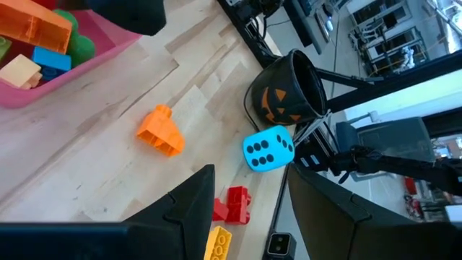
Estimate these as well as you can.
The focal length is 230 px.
By true physical size, the smaller of the black bucket near 278,101 and the teal die is the teal die.
The teal die is the target; the vertical direction the black bucket near 278,101 needs to travel in the image is down.
